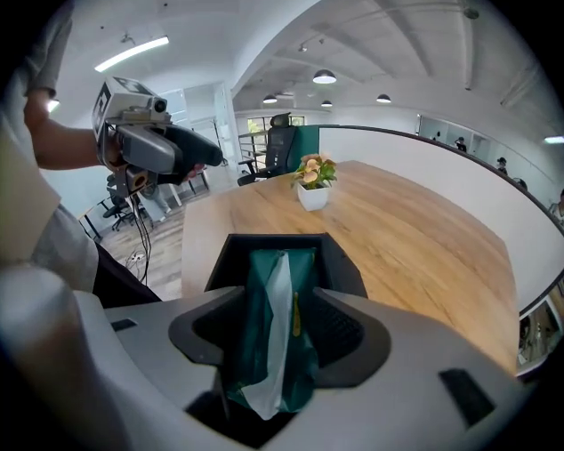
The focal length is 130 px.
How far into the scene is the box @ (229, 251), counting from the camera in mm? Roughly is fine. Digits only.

156

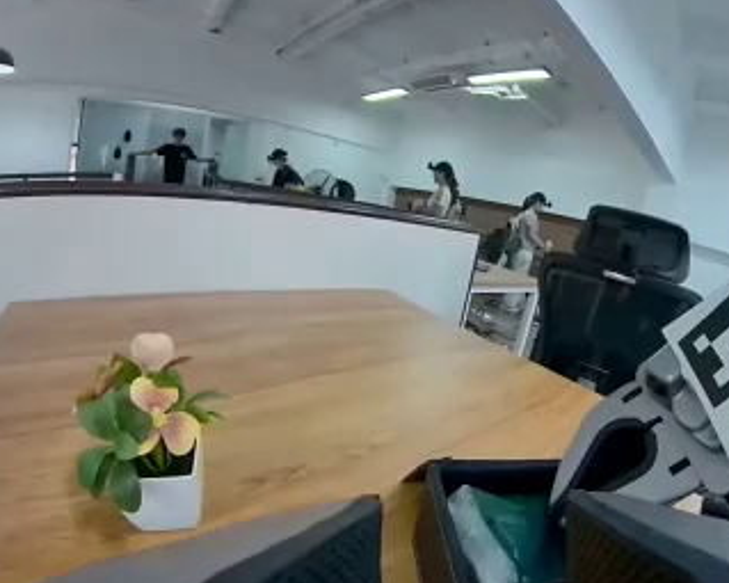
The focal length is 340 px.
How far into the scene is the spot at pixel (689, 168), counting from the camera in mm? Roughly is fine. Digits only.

2729

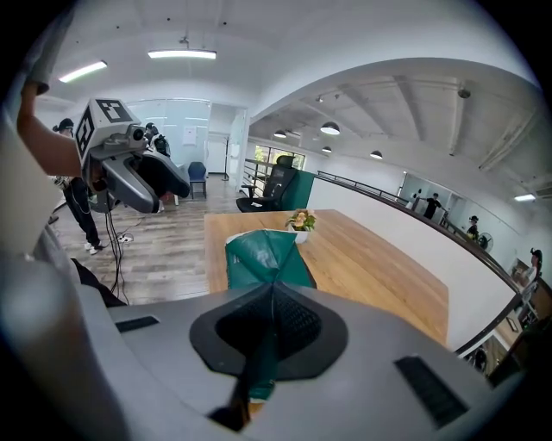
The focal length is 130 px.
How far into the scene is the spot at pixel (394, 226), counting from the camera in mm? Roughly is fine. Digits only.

679

